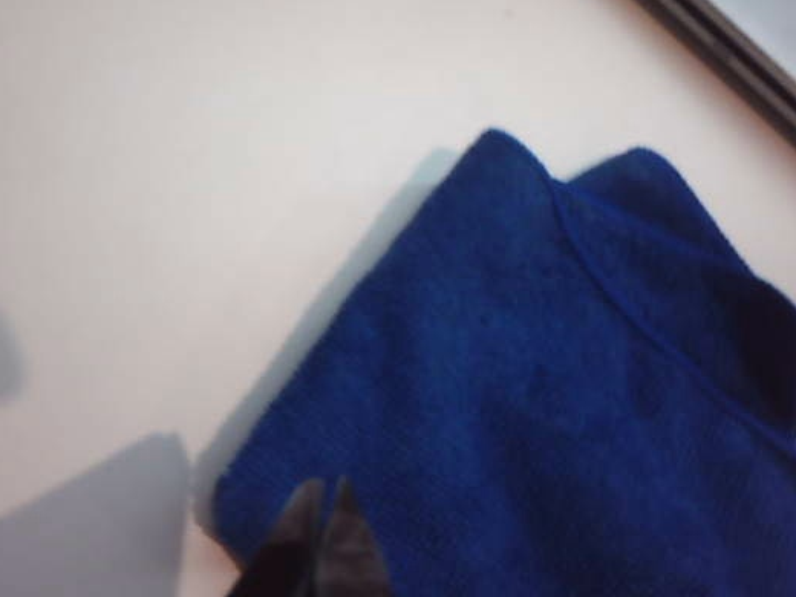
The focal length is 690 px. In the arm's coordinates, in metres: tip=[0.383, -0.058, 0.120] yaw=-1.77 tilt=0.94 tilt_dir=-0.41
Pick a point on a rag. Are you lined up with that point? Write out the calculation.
Rag: pixel (551, 398)
Where the gripper would land if it went straight down: (269, 515)
Error right in the picture: about 0.070 m
Error up in the picture: about 0.029 m
Picture right, in the arm's axes = (cos(yaw), sin(yaw)) = (cos(-1.77), sin(-1.77)) = (-0.198, -0.980)
Picture up, in the arm's axes = (-sin(yaw), cos(yaw)) = (0.980, -0.198)
Move = error right * picture right + error up * picture up = 0.070 * (-0.198, -0.980) + 0.029 * (0.980, -0.198) = (0.015, -0.074) m
New position = tip + move = (0.383, -0.058) + (0.015, -0.074) = (0.398, -0.132) m
Length of the move = sqrt(0.015^2 + (-0.074)^2) = 0.076 m
Lined up (within 0.02 m)? 0.076 >= 0.02, so no
